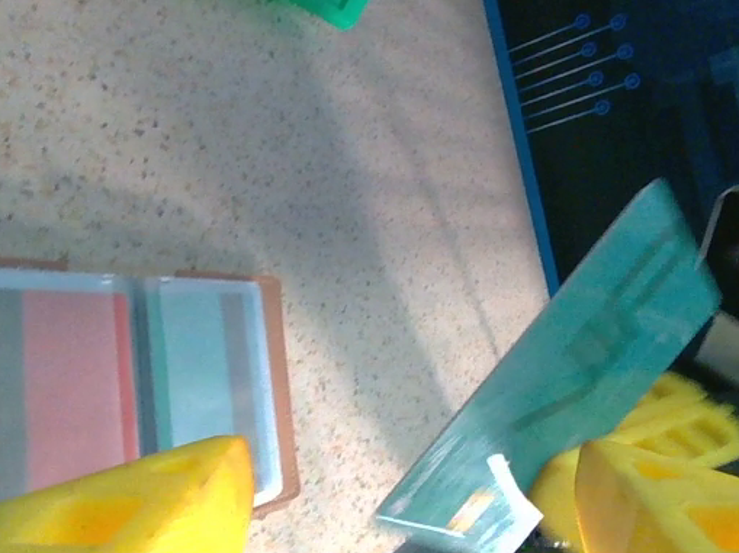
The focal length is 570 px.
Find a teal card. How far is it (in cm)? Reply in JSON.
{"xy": [642, 293], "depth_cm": 12.2}
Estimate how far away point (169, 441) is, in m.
0.21
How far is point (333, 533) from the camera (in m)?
0.28
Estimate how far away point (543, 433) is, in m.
0.12
